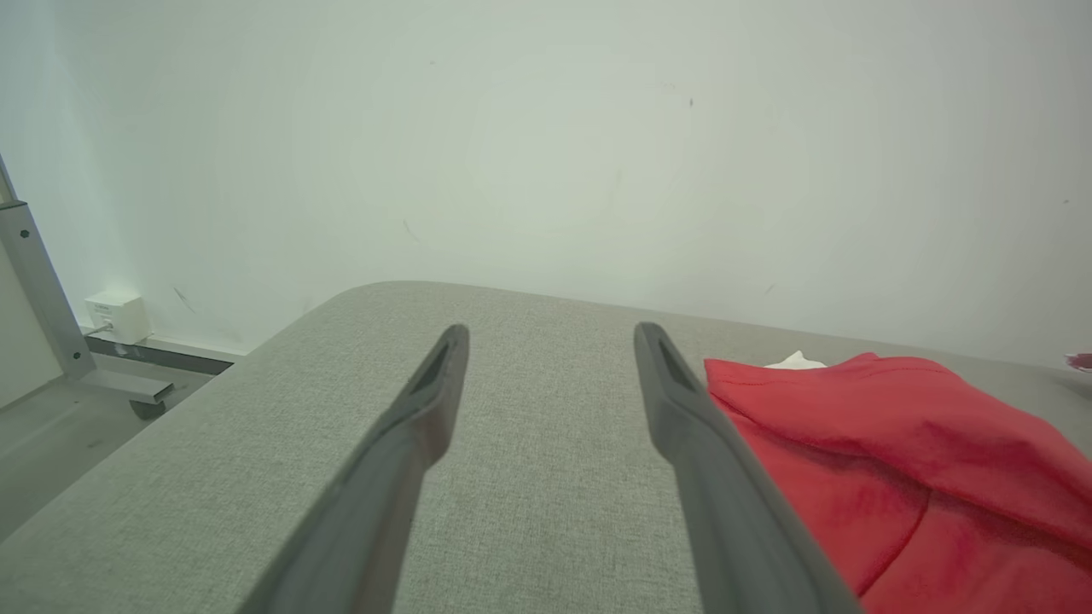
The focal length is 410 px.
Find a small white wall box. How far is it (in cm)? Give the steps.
Location: (115, 308)
Endpoints: (111, 292), (126, 343)
Size in pixels = sqrt((126 - 111)^2 + (343 - 292)^2) = 53 px
Actual size ≈ 10.5 cm
Depth = focal length * actual size / size in pixels = 410 * 10.5 / 53 = 81.2 cm
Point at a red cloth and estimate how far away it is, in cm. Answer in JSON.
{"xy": [934, 483], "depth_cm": 24.3}
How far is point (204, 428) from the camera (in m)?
0.283
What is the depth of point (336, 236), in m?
0.685
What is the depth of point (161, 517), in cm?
21.9
